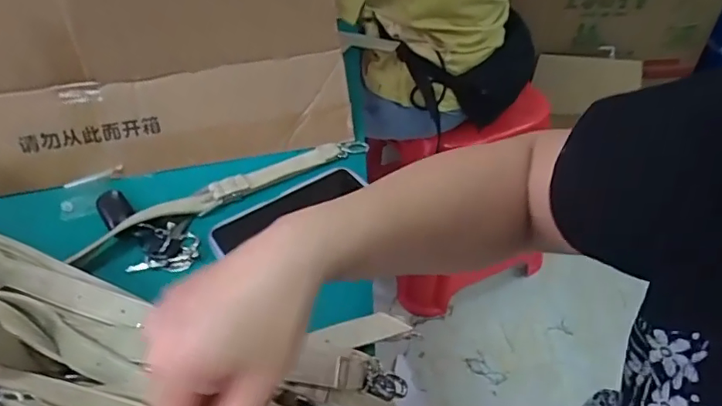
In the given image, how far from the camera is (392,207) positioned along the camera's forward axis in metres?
0.297

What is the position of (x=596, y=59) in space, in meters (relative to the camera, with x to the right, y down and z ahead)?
(0.620, -0.380, 1.407)

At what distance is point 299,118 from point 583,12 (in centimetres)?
97.5

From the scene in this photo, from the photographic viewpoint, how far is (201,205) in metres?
0.564

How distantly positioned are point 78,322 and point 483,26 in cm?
72.6

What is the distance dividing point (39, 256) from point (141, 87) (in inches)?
8.60

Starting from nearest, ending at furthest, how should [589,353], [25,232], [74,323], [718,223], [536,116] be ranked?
[718,223] → [74,323] → [25,232] → [536,116] → [589,353]

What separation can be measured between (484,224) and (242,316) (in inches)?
6.64

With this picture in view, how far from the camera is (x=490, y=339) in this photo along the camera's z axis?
1269mm

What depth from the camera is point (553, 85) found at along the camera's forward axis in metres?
1.467

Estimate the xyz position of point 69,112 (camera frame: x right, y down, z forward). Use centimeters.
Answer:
(-31.9, -9.9, 58.3)

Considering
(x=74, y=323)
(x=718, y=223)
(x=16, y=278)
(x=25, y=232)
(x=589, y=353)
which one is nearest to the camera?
(x=718, y=223)

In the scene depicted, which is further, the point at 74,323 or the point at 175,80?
the point at 175,80

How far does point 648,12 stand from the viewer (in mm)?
1296

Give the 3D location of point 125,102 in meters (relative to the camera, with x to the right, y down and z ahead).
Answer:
(-0.261, -0.112, 0.591)

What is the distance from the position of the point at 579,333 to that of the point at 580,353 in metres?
0.046

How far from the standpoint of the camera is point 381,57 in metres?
0.942

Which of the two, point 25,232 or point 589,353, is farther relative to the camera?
point 589,353

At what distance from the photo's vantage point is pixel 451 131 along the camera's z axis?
1.022 metres

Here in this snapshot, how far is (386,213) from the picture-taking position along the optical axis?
0.969ft

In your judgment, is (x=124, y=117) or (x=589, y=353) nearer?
(x=124, y=117)

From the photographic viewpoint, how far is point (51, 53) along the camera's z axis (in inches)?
22.01
